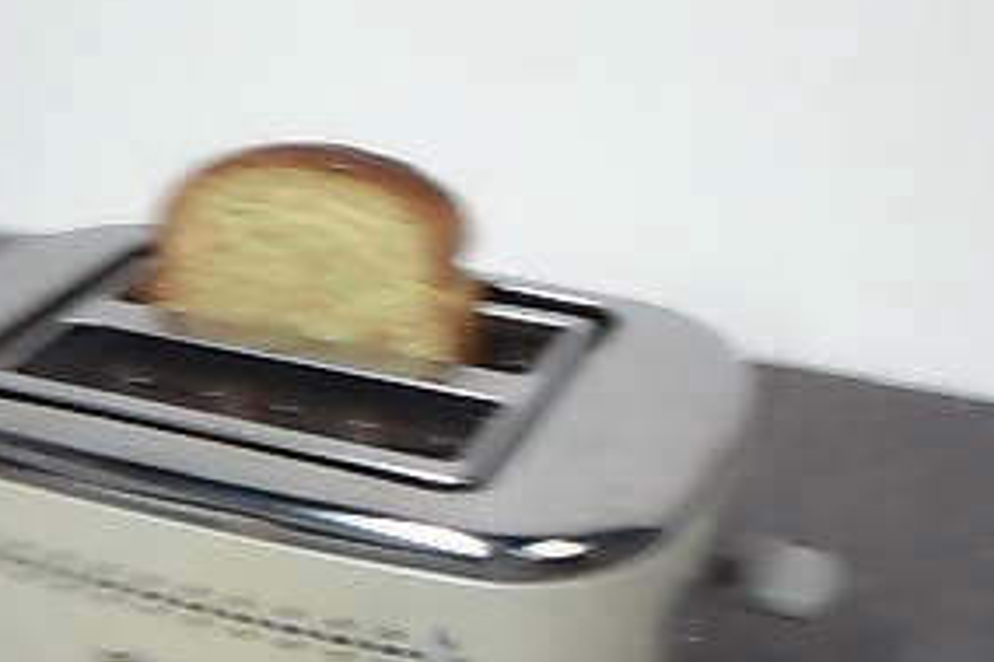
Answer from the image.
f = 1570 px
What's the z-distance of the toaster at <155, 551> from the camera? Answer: 39.2 cm
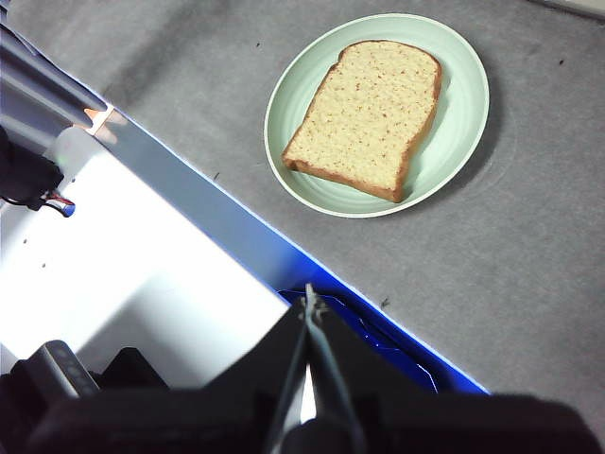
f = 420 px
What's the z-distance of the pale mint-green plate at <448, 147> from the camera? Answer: 36.5 cm
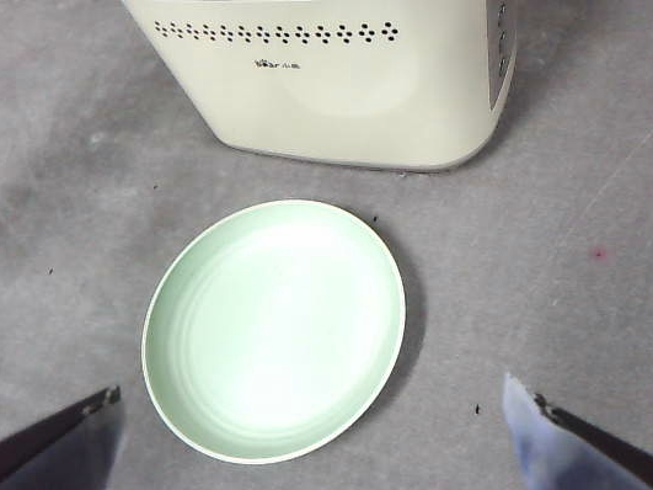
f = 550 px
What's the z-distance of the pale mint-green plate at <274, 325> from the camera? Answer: 41.7 cm
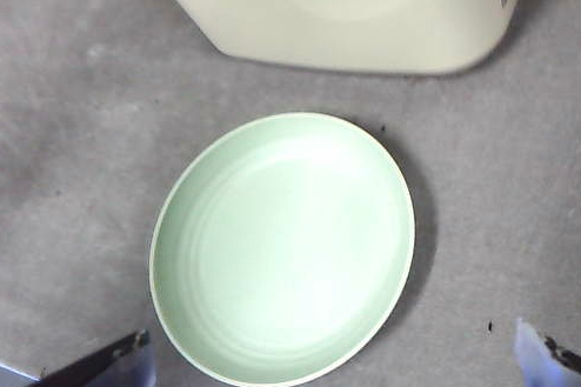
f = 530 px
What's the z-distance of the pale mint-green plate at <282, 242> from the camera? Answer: 39.1 cm
